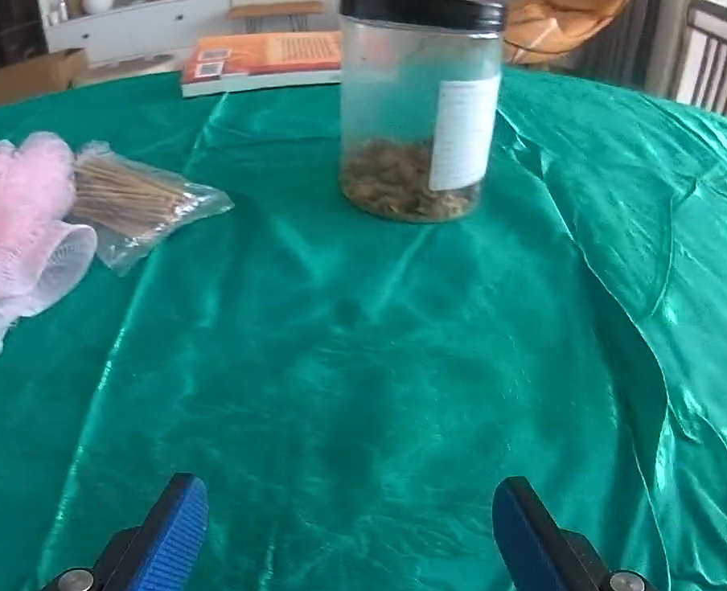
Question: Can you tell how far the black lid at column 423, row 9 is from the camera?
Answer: around 19.3 cm

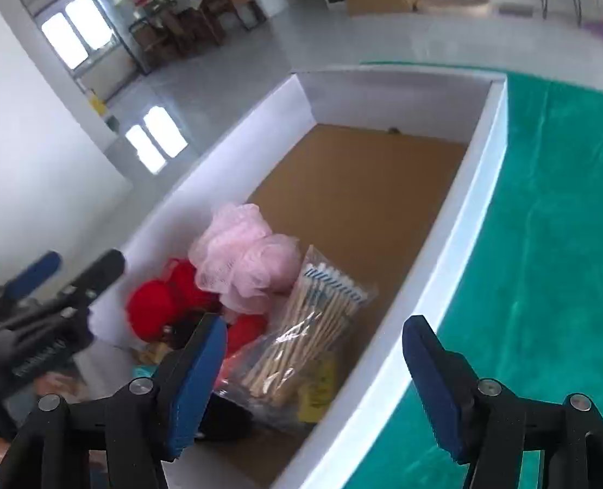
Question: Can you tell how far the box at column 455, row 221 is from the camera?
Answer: around 21.1 cm

